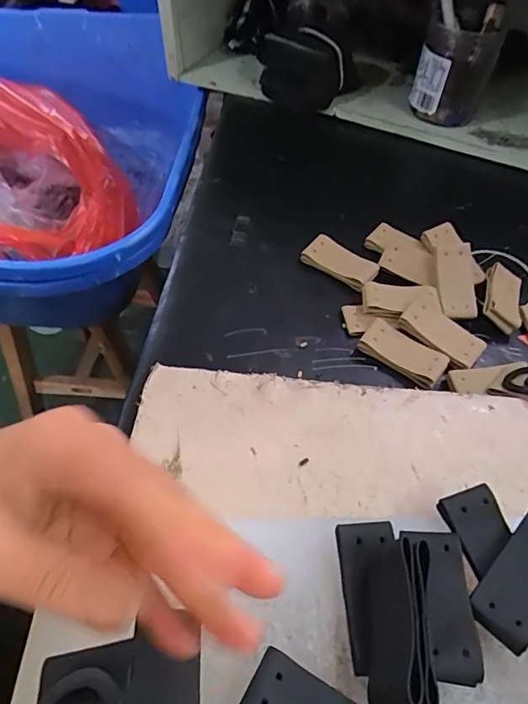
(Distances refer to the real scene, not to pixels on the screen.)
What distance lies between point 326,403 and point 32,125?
53.8cm

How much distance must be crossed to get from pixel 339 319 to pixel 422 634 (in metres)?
0.248

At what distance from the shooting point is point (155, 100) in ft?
2.707

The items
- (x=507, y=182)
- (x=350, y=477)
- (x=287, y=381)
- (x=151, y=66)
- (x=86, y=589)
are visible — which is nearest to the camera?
(x=86, y=589)

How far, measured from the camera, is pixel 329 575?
0.714 ft

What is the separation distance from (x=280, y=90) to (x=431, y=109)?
182mm

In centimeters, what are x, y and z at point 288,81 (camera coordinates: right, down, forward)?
(2.9, -31.0, 56.3)

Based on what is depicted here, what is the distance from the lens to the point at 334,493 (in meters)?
0.267

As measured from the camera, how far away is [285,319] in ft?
1.255

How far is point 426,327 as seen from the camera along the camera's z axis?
36.2cm

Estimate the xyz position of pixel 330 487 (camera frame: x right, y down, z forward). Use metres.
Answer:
(0.038, 0.077, 0.269)

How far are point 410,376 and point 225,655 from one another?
0.222 metres

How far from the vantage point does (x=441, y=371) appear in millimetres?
348

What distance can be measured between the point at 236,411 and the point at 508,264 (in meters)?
0.300

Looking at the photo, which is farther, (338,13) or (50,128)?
(338,13)

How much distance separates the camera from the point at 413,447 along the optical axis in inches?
11.26

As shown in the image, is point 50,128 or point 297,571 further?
point 50,128

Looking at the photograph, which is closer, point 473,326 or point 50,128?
point 473,326

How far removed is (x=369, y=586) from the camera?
20.4 cm

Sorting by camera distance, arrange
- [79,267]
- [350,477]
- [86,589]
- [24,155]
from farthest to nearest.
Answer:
[24,155]
[79,267]
[350,477]
[86,589]

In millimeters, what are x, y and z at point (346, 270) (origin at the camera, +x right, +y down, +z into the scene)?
(70, -68, 406)

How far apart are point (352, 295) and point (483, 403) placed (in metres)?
0.139

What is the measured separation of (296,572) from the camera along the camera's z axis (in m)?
0.217
